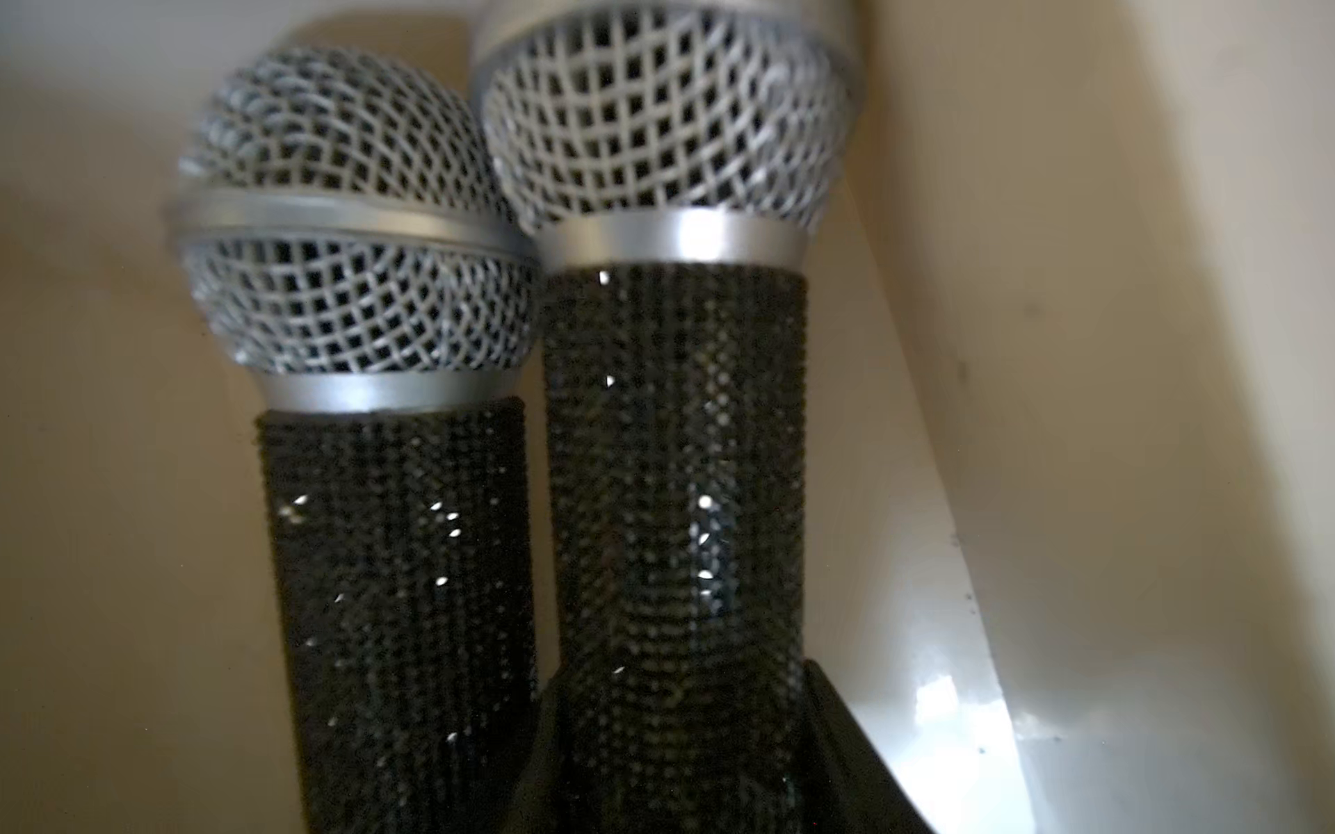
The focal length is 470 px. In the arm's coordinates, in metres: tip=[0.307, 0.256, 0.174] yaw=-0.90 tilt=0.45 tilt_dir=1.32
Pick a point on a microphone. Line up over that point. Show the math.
Microphone: pixel (354, 250)
Where the gripper would land: (685, 687)
Offset right in the image: about -0.041 m
Offset up in the image: about 0.075 m
Image right, in the arm's axes = (cos(yaw), sin(yaw)) = (cos(-0.90), sin(-0.90)) = (0.622, -0.783)
Image up, in the arm's axes = (-sin(yaw), cos(yaw)) = (0.783, 0.622)
Move = offset right * image right + offset up * image up = -0.041 * (0.622, -0.783) + 0.075 * (0.783, 0.622) = (0.033, 0.079) m
Target = tip + move = (0.307, 0.256) + (0.033, 0.079) = (0.340, 0.335) m
Length of the move = sqrt(0.033^2 + 0.079^2) = 0.086 m
Lined up already (within 0.02 m)? 0.086 >= 0.02, so no
